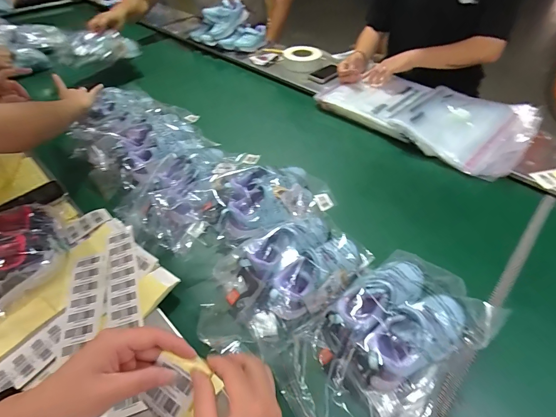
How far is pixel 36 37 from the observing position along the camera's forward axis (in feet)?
4.126

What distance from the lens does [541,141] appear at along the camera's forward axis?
78.7 cm

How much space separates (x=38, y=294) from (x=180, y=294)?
0.225 metres

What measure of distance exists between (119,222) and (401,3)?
1172 mm

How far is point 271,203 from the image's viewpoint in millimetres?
606

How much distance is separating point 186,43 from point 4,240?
1.221 m

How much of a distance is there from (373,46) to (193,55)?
2.425ft

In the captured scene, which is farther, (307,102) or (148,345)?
(307,102)

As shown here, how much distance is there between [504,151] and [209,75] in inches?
43.78

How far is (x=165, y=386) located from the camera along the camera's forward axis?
0.294m

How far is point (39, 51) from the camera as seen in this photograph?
3.829 feet

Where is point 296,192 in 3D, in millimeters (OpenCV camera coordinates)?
(37, -32, 611)

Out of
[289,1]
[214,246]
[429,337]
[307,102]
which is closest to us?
[429,337]

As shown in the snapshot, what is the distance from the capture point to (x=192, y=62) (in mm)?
1293

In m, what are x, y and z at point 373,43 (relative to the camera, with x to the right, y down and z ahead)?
(0.340, -0.587, 1.085)

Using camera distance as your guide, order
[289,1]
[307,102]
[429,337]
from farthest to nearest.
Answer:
[289,1]
[307,102]
[429,337]

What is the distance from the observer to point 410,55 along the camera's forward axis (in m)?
0.930

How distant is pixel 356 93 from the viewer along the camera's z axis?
93.1 centimetres

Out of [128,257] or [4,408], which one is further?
[128,257]

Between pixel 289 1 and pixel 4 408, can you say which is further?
pixel 289 1

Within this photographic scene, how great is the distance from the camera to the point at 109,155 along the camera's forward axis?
2.495 ft

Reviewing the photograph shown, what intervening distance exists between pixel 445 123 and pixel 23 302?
974 millimetres

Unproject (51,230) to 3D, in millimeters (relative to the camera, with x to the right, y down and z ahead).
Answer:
(-415, 41, 558)
